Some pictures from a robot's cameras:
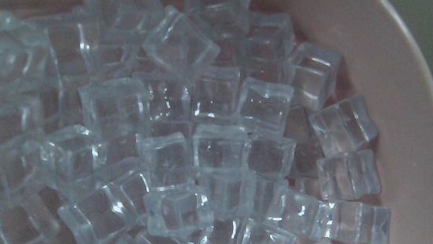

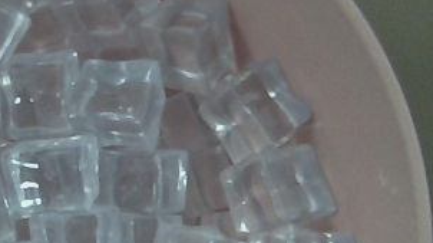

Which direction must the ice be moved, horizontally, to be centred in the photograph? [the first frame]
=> left
